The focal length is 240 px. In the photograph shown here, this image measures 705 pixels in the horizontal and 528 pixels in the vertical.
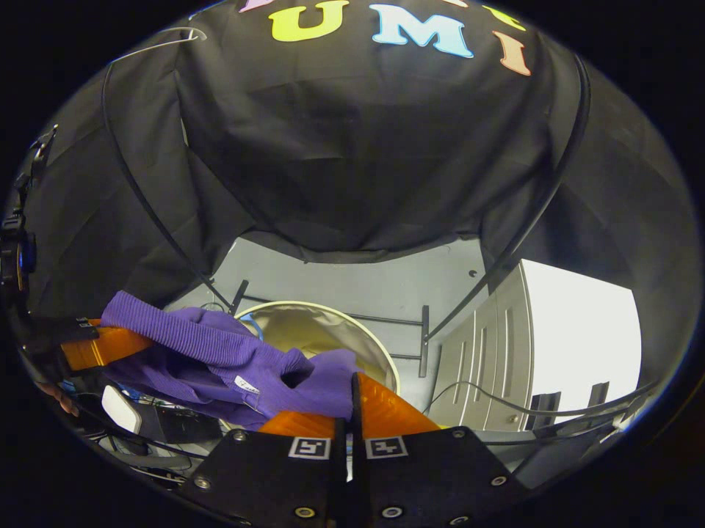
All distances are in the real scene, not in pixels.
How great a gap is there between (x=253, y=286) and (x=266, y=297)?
3.56 inches

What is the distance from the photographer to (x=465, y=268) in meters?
1.016

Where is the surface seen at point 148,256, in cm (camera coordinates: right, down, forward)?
(-86.5, -4.5, 72.3)

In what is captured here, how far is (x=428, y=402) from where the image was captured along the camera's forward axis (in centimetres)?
67.9

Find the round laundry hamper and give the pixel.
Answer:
[317, 331]

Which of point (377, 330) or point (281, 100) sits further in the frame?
point (377, 330)

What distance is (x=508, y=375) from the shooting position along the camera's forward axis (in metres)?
0.307

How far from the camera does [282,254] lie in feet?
3.506

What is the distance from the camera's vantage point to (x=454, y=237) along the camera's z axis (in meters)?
1.070

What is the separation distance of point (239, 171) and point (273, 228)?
35.1 centimetres

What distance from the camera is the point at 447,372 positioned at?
61.3 centimetres

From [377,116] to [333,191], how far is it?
1.217ft

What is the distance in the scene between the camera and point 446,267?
1.020 metres

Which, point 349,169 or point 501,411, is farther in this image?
point 349,169

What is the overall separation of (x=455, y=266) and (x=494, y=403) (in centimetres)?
80.3

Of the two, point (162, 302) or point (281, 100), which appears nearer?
point (281, 100)

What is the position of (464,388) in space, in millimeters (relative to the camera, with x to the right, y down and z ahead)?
(278, 344, 456)

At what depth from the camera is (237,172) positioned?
0.804 m
